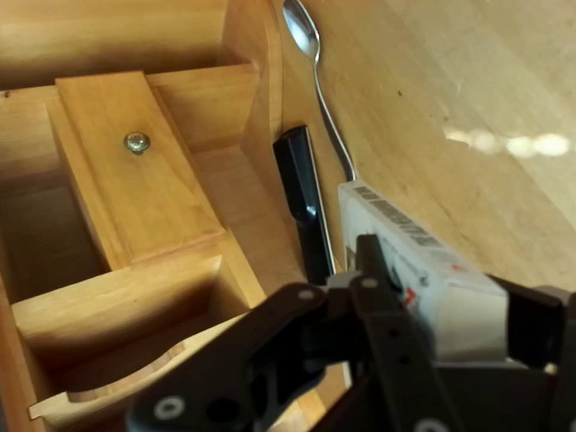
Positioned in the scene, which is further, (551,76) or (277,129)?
(277,129)

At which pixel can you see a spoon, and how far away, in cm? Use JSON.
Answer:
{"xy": [308, 44], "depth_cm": 45.8}

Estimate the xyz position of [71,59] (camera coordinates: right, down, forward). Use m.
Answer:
(-0.257, -0.186, 0.545)

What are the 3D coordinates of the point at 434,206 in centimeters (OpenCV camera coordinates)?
(13.0, -0.9, 38.2)

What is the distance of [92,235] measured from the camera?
1.427 feet

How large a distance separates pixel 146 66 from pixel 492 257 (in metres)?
0.496

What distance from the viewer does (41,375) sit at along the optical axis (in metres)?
0.365

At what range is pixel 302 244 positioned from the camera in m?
0.549

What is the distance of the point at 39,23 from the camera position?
1.626 feet

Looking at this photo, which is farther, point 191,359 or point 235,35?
point 235,35

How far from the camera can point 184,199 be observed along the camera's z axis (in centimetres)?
39.8

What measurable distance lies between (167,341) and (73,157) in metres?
0.210

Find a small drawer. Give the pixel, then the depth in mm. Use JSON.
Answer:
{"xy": [135, 171], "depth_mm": 400}

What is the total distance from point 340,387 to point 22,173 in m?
0.429

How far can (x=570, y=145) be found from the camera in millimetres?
266

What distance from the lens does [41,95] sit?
44.6 centimetres

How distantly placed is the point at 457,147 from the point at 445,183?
35mm

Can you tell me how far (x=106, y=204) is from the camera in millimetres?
383

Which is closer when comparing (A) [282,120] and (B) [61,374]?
(B) [61,374]
